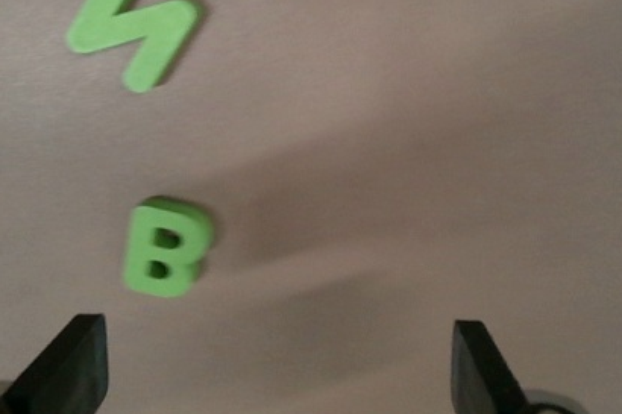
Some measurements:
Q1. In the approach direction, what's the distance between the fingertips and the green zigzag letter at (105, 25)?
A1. About 18 mm

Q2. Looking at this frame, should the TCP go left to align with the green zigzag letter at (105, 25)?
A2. Yes

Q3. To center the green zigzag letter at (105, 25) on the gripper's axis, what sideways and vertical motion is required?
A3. Left by 53 mm; up by 91 mm

